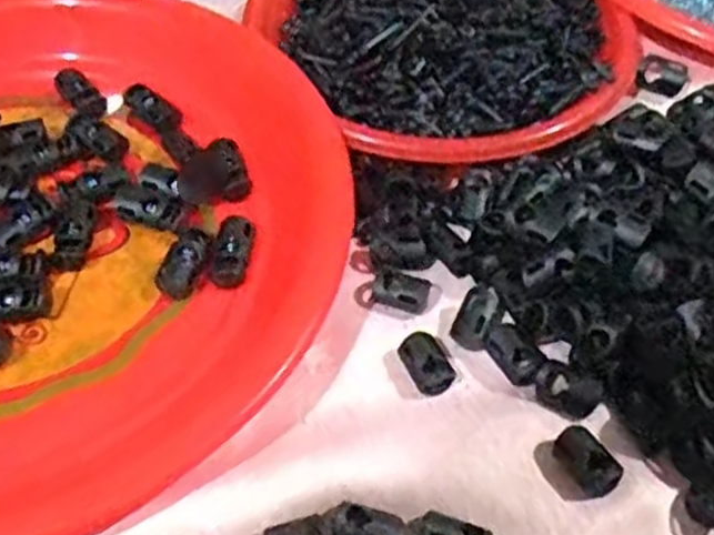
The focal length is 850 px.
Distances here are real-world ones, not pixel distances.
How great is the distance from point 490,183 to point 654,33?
0.114 m

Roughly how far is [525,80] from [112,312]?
7.30 inches

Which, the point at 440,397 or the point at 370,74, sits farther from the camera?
the point at 370,74

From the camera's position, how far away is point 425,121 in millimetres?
340

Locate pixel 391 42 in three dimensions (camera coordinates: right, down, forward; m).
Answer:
(0.014, -0.093, 0.355)

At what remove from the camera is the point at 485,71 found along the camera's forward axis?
0.347 metres

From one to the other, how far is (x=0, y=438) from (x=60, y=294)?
58 mm

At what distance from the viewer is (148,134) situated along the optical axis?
349 mm

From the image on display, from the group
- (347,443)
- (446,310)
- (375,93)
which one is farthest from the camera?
(375,93)

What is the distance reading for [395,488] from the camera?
0.841 ft

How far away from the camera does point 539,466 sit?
0.260 metres

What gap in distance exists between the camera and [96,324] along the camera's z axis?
290mm

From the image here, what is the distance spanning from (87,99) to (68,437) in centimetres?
15.1

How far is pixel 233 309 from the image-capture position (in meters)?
0.292

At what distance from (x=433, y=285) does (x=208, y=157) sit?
9.9 centimetres

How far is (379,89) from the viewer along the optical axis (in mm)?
348

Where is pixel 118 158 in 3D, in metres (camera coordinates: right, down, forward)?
(-0.093, -0.042, 0.327)

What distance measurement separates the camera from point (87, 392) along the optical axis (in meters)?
0.273

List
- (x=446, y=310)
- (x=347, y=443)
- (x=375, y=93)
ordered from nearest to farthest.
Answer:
(x=347, y=443) < (x=446, y=310) < (x=375, y=93)

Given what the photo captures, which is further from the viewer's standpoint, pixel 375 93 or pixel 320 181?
pixel 375 93

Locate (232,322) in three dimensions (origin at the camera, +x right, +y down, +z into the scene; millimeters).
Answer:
(-42, 19, 288)

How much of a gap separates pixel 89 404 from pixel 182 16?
0.174 meters

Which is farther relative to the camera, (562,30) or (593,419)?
(562,30)
